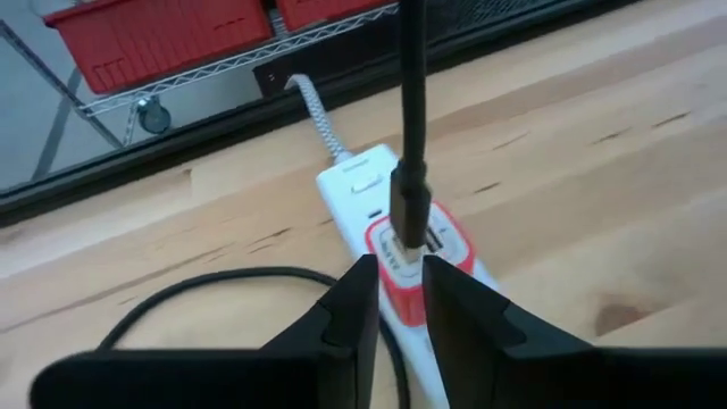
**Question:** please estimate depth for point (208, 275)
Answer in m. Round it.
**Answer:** about 0.23 m

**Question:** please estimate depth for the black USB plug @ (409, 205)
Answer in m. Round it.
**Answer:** about 0.11 m

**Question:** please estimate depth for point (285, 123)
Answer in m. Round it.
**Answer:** about 0.30 m

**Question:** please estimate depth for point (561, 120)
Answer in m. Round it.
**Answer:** about 0.25 m

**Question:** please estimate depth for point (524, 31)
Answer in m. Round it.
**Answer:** about 0.31 m

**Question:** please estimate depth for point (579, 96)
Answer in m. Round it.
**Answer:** about 0.27 m

